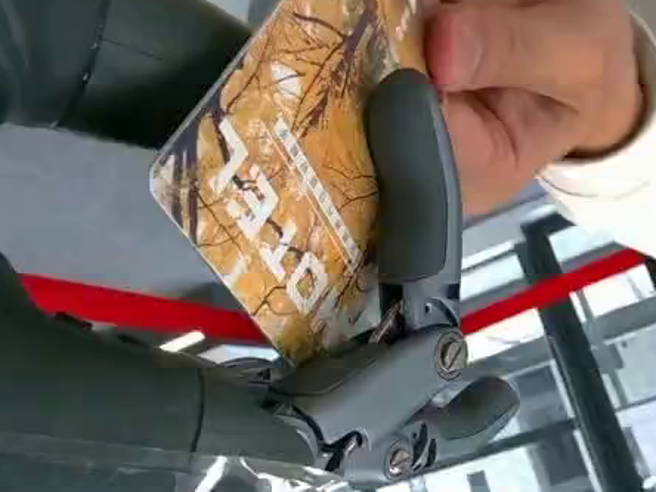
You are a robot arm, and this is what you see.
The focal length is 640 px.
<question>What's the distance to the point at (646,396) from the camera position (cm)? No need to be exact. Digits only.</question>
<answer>271</answer>
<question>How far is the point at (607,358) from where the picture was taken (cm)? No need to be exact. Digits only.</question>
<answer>282</answer>
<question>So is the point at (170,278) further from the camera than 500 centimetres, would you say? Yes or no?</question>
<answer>no</answer>
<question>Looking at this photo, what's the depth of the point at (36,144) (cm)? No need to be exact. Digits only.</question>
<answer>175</answer>
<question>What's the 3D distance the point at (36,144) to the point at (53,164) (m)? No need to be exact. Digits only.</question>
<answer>0.10</answer>
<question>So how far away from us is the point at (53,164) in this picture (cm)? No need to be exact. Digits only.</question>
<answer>184</answer>
